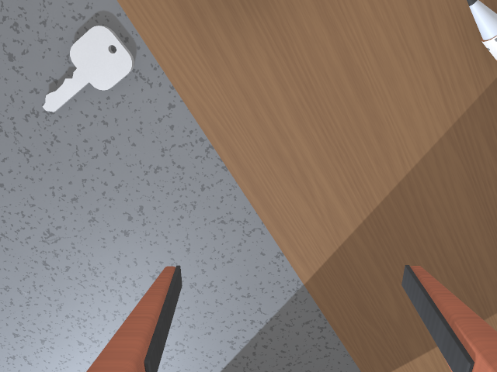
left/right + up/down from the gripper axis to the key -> Left by 9.2 centimeters, up by 4.8 centimeters
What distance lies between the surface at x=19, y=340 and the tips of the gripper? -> Roughly 25.8 centimeters
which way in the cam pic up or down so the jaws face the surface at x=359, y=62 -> Up
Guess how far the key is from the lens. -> Roughly 18.7 centimeters
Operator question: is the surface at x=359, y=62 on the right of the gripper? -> Yep
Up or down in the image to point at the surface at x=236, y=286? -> Down
